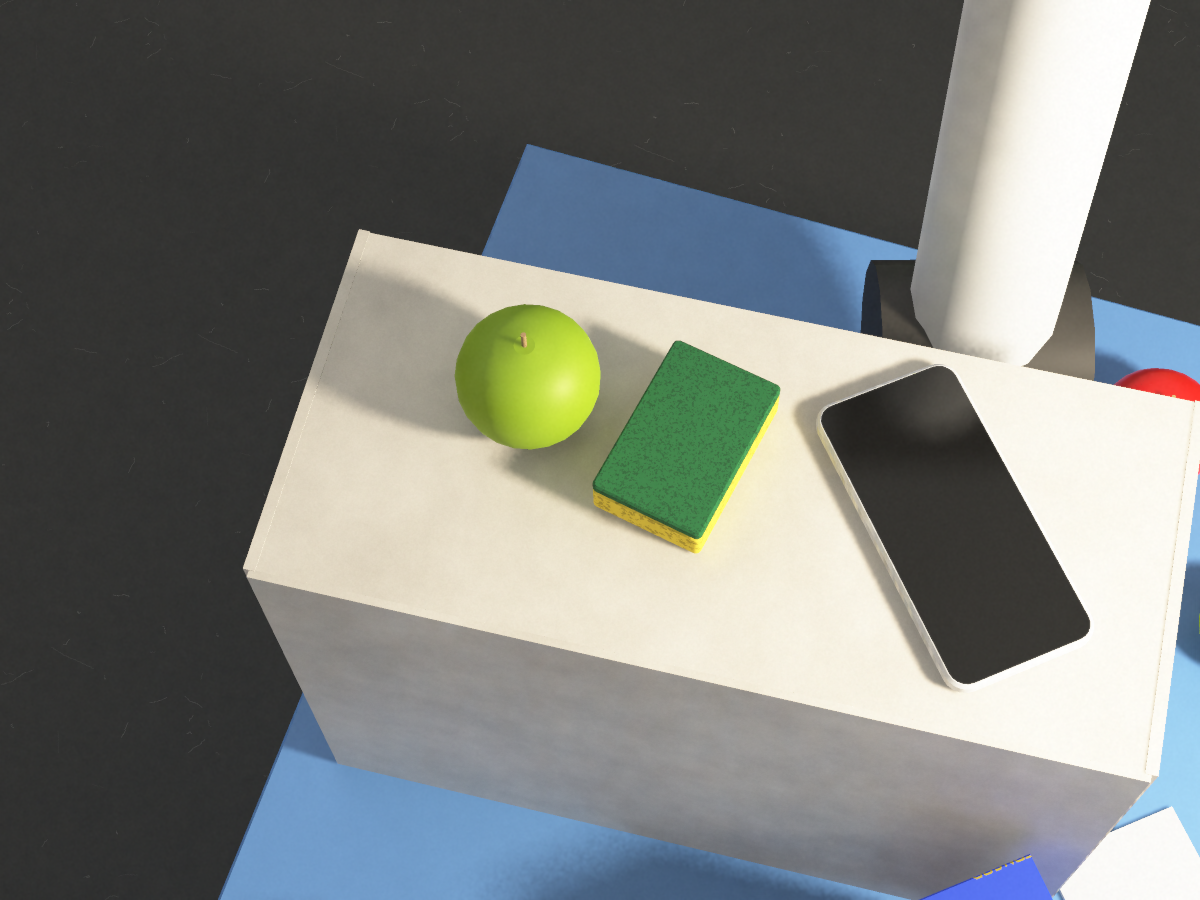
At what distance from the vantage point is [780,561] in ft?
3.075

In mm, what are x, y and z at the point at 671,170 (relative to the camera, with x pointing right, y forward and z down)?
(81, 2254, -316)

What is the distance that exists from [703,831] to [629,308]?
0.337m

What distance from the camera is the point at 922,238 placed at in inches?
41.54

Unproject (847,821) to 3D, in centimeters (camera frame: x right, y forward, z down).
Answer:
(13.2, 106.5, 19.9)

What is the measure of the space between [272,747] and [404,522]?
3.563 ft

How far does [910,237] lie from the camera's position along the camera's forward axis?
7.257ft

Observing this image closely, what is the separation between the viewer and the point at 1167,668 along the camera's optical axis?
0.912 meters

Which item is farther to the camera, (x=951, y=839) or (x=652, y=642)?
(x=951, y=839)

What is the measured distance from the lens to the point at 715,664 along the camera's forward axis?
916mm

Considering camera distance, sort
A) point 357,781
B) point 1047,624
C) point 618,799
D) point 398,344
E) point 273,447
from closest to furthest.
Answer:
point 1047,624
point 398,344
point 618,799
point 357,781
point 273,447

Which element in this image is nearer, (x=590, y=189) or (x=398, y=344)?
(x=398, y=344)

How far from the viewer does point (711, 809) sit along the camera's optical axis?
3.642ft

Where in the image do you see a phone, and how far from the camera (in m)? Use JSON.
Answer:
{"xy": [953, 528], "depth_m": 0.934}

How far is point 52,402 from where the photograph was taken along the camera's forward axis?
84.37 inches

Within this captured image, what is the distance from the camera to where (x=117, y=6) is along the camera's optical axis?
7.754 feet

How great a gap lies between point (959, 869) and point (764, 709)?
0.235 m

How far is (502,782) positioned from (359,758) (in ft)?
0.307
